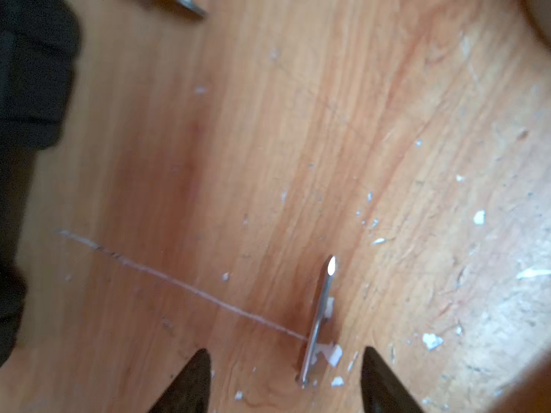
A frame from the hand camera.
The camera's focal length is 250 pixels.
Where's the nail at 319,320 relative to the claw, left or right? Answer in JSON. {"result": "right"}
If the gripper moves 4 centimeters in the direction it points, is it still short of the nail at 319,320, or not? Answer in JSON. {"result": false}
